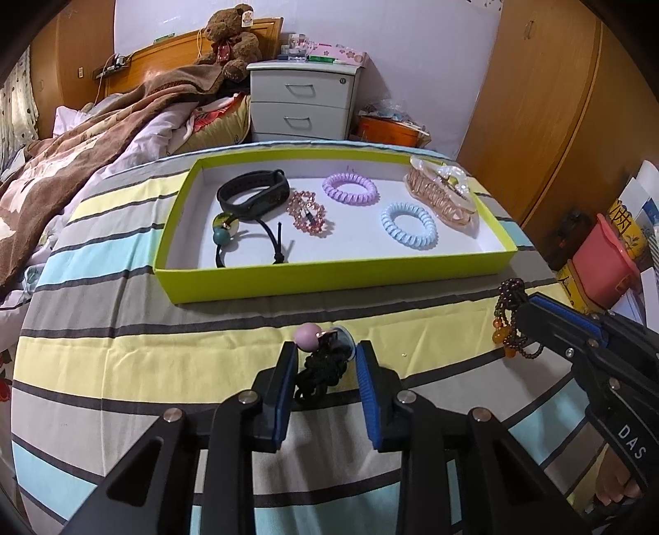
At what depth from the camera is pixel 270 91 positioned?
0.734 meters

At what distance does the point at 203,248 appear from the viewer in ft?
0.580

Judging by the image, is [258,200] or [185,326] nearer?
[185,326]

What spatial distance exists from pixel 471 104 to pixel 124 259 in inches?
60.50

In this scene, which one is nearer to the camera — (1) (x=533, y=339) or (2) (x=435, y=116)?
(1) (x=533, y=339)

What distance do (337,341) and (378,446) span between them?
0.062 meters

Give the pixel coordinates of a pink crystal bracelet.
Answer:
(309, 214)

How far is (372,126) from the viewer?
0.987m

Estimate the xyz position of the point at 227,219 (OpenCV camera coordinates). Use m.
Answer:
(-0.074, -0.047, 0.176)

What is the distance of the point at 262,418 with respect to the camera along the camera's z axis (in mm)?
72

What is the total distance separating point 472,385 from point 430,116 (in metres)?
1.412

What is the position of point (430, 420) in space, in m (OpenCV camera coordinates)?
(0.032, 0.042, 0.065)

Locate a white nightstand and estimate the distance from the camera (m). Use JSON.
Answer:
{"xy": [303, 103], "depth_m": 0.766}

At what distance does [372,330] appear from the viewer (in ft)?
0.508

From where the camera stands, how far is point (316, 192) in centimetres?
23.3

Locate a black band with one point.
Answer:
[251,196]

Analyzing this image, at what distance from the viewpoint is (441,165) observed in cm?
25.9

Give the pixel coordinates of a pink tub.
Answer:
(604, 264)

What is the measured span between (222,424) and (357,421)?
0.268ft

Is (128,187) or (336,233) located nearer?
(336,233)

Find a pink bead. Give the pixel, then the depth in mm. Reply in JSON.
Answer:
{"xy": [308, 331], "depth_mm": 124}

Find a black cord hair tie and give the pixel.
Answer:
[323,371]

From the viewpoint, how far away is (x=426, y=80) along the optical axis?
906mm
